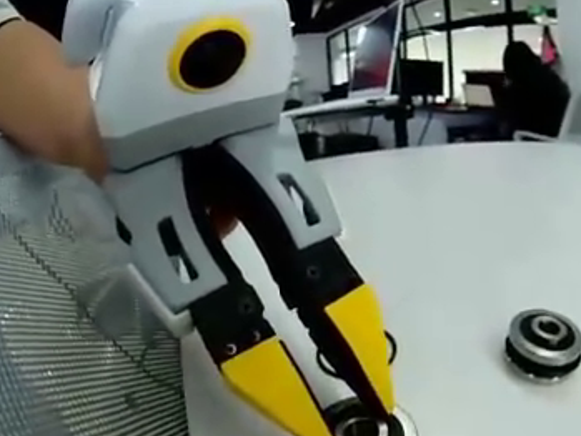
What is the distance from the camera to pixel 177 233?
12.0 centimetres

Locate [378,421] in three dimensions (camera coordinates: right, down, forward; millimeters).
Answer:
(30, 75, 111)

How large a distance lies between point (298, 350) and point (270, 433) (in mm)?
56

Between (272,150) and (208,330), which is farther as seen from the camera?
(272,150)

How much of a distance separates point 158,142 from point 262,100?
3.7cm

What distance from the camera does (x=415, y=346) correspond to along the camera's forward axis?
16.7 cm

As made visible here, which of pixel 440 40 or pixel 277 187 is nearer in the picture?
pixel 277 187

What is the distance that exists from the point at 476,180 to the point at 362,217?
201mm

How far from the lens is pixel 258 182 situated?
134 mm

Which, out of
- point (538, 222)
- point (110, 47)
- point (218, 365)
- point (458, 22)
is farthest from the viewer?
point (458, 22)

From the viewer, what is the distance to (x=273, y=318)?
21.5cm

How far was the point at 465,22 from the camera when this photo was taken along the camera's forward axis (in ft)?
8.883

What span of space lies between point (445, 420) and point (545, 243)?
208 mm

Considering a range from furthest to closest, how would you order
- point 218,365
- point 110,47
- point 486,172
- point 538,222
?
point 486,172 > point 538,222 > point 218,365 > point 110,47

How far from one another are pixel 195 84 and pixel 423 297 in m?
0.181

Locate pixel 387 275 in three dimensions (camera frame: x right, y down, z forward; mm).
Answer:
(68, 40, 240)

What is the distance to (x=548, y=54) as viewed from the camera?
1670 millimetres

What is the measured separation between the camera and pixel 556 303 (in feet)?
0.561

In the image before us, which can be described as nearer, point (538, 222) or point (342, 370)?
point (342, 370)

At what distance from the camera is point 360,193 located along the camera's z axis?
0.419 m

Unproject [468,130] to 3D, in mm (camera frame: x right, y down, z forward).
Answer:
(947, -520, 1732)

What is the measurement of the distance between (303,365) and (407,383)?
0.055 metres

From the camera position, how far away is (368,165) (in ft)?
1.826
